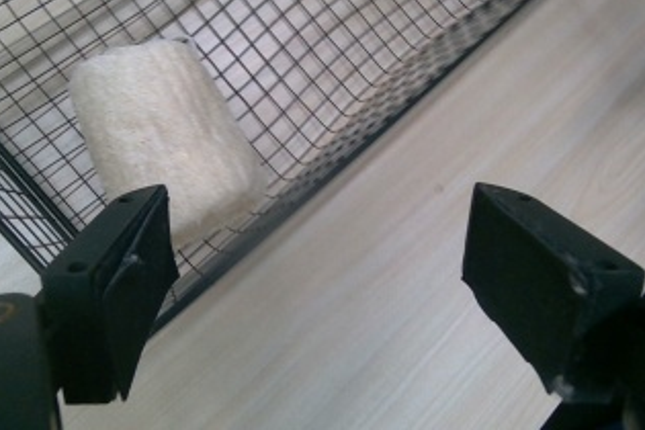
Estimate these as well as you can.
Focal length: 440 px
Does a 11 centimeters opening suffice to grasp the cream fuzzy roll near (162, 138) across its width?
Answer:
Yes
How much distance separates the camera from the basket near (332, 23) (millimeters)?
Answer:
261 millimeters
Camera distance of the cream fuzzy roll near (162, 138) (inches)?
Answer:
6.6 inches
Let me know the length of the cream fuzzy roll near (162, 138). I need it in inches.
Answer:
3.2 inches
